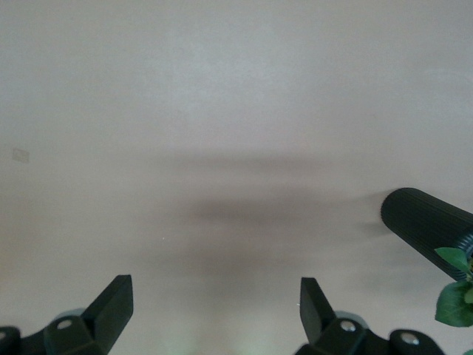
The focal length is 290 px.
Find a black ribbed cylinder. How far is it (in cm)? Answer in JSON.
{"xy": [427, 222], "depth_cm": 44.6}
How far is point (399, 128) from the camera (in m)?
0.533
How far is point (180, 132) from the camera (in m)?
0.523
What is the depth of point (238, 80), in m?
0.505
